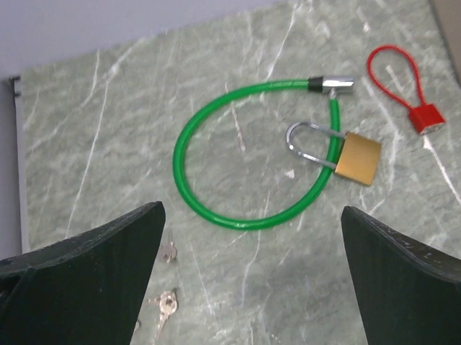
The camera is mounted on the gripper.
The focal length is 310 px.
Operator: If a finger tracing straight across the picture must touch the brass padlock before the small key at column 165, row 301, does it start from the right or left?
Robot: right
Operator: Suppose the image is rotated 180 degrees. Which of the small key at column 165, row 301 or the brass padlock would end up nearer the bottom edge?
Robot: the brass padlock
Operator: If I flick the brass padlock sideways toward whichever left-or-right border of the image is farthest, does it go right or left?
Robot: left
